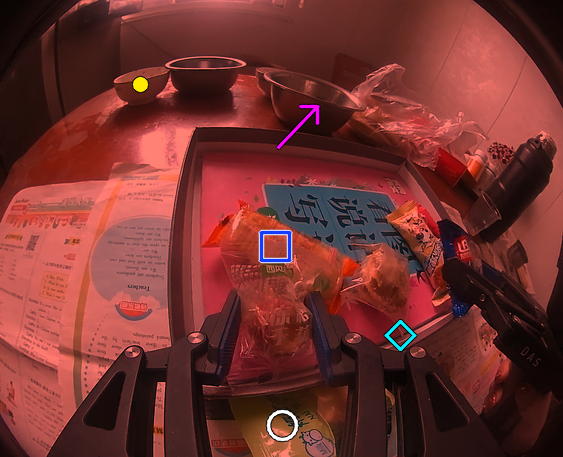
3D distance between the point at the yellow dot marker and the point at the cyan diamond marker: 48.0 cm
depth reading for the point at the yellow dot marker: 23.8 cm
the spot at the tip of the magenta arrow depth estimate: 25.3 cm
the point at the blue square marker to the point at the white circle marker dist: 10.0 cm
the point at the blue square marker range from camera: 12.9 cm
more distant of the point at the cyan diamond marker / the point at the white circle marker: the point at the cyan diamond marker
